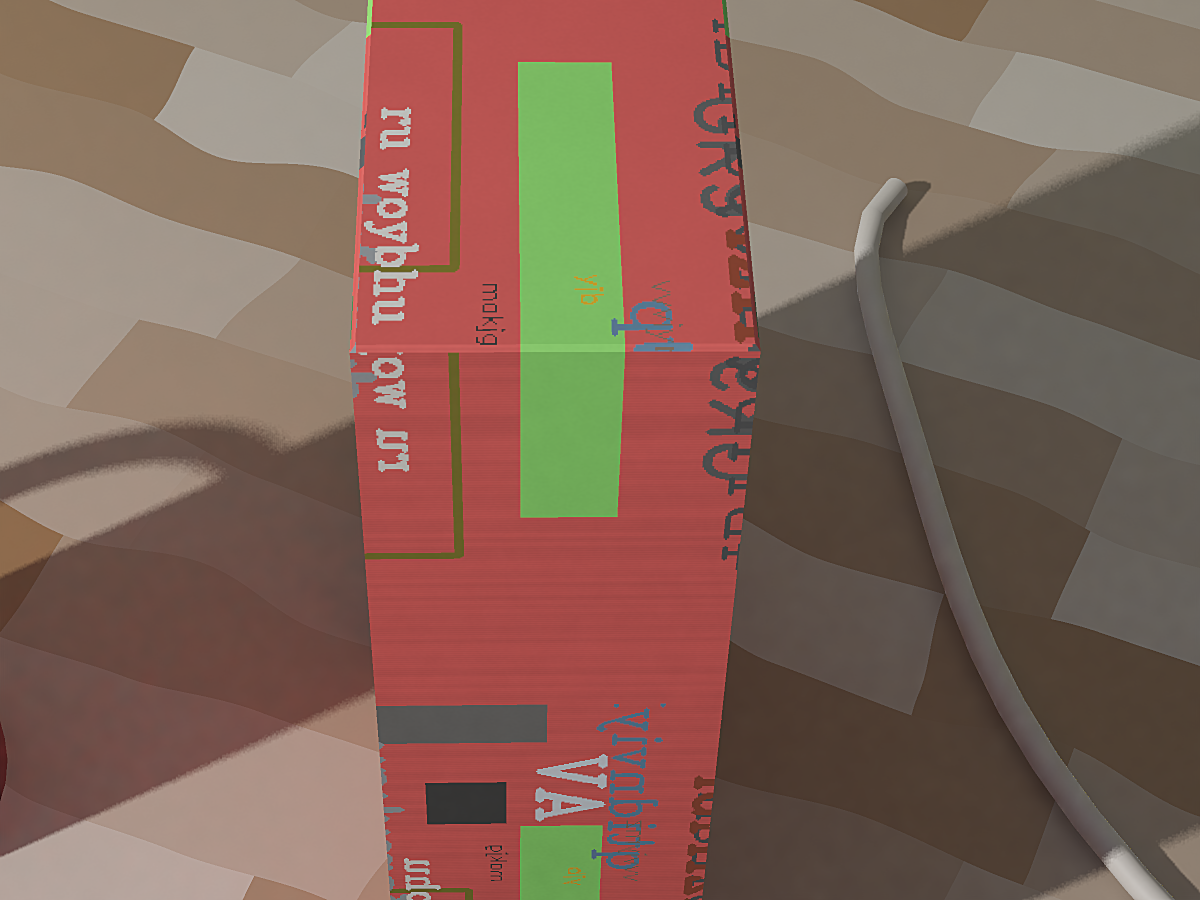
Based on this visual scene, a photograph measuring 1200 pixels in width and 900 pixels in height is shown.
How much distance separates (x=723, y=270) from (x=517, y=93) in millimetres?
50

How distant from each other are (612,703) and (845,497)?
0.204m

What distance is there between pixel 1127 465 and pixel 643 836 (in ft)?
0.725

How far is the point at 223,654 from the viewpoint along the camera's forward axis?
0.573 m

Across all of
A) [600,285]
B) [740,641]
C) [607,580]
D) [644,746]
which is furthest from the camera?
[740,641]

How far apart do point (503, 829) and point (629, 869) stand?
0.027 meters

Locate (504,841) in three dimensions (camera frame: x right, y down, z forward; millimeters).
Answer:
(-17, 71, 448)

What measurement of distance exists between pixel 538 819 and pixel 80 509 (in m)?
0.202

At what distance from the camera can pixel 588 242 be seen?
365mm

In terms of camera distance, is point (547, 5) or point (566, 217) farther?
point (547, 5)

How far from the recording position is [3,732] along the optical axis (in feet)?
1.829

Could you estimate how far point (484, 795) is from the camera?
0.437 metres

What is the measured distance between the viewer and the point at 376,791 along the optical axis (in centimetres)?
54.9

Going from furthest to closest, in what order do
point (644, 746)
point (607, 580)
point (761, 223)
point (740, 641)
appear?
point (761, 223)
point (740, 641)
point (644, 746)
point (607, 580)

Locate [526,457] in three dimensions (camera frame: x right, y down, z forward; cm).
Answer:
(-1.1, 0.1, 36.9)

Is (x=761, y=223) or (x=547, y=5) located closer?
(x=547, y=5)

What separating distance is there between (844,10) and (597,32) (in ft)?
1.151

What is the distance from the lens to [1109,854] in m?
0.537

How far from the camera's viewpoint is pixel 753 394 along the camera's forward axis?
1.180 ft

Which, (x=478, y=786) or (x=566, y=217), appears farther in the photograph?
(x=478, y=786)

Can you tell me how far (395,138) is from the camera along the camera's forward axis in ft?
1.245

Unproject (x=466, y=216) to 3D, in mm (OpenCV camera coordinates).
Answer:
(-20, -35, 368)

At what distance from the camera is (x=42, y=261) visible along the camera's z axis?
0.657 metres
